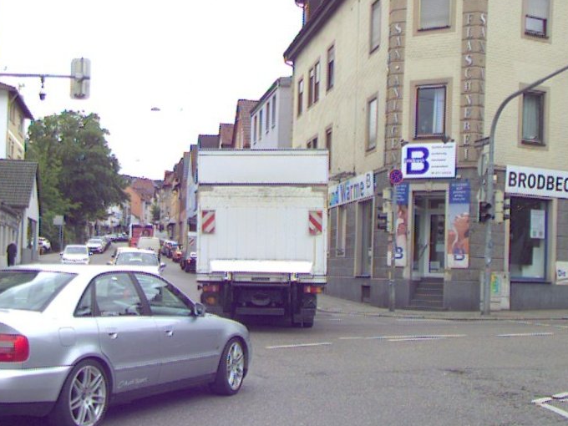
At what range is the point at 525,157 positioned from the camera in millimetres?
26658

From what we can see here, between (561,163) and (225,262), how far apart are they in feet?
50.7

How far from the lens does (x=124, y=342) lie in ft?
23.1

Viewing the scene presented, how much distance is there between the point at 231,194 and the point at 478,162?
10387mm

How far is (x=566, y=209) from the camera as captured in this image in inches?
1083

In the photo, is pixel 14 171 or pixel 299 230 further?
pixel 14 171

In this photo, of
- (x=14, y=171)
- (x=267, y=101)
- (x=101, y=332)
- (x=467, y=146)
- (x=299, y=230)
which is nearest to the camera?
(x=101, y=332)

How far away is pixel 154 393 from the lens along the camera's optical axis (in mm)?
8386

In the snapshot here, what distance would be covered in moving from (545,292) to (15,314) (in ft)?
75.8

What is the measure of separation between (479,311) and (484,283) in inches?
104

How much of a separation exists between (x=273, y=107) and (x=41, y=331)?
128 ft

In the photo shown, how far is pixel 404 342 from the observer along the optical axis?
46.1ft

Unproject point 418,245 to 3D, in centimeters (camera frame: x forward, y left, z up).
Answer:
(2731, -422, -104)

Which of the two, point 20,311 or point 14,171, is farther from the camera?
point 14,171

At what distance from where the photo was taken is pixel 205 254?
15.7 meters

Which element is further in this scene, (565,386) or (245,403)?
(565,386)

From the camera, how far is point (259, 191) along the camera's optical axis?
51.8 feet

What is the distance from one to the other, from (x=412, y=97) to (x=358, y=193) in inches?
155

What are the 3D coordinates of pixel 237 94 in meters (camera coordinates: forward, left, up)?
(59.61, 3.51, 8.10)

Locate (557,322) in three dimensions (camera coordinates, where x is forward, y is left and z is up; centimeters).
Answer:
(1908, -594, -235)

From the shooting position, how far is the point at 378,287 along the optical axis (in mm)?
26035

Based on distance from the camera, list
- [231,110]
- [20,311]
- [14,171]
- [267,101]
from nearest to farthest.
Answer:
1. [20,311]
2. [267,101]
3. [14,171]
4. [231,110]

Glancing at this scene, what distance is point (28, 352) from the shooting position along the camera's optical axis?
5.95 meters
